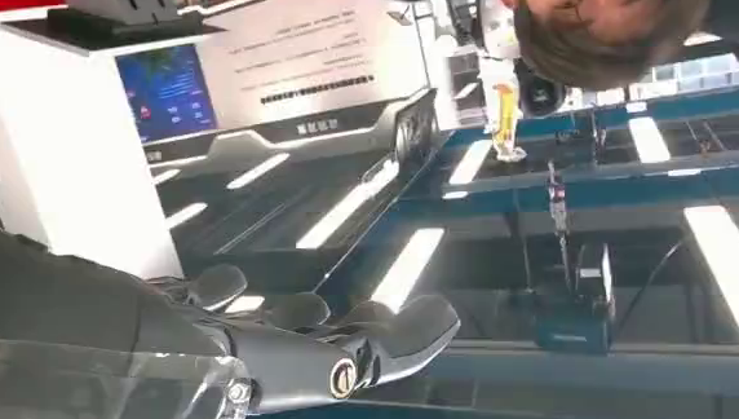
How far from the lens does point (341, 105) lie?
4325 mm

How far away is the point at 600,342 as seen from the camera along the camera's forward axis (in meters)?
1.907

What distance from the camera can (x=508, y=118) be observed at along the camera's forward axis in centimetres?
174.1

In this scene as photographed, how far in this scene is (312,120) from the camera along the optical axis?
14.130 ft

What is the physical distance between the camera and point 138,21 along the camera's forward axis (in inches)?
46.89

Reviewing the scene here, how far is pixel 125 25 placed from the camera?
3.824 feet
